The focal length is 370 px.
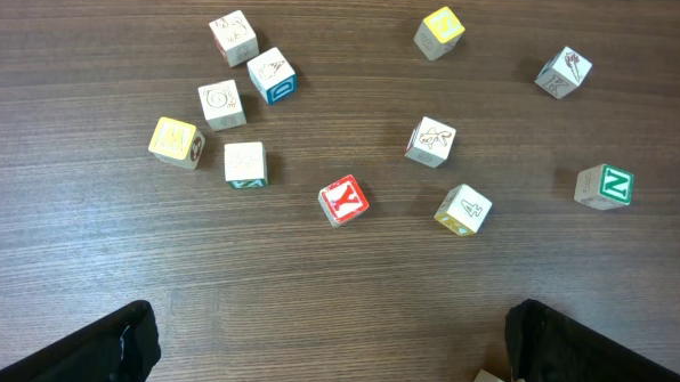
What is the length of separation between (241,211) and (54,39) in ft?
0.767

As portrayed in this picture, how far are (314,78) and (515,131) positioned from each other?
0.198 metres

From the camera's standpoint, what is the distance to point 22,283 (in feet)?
0.930

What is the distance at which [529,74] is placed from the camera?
369 millimetres

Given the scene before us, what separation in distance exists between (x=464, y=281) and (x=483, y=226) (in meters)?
0.051

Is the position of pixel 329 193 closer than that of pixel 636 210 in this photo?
Yes

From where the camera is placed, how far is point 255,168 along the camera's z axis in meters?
0.290

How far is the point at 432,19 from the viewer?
335 millimetres

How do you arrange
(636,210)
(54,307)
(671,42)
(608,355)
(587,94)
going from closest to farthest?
1. (608,355)
2. (54,307)
3. (636,210)
4. (587,94)
5. (671,42)

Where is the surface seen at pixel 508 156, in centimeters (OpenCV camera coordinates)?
(15.8, -3.2, 34.7)

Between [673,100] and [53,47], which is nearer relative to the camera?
[53,47]

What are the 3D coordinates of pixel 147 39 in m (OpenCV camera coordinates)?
(-0.177, -0.140, 0.338)

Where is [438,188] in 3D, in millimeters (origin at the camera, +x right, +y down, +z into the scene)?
(89, -2, 333)

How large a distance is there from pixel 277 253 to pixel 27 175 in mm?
216

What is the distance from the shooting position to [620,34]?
39.2 centimetres

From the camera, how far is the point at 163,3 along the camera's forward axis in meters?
0.347

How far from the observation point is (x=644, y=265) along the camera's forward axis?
1.101ft

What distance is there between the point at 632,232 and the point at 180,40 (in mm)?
456

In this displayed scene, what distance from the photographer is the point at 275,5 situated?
35.8 centimetres

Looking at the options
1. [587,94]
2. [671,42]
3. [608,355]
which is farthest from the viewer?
[671,42]

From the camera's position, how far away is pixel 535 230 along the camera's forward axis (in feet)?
1.093

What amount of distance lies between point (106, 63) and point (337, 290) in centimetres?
28.7

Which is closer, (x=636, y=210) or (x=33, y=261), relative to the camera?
(x=33, y=261)
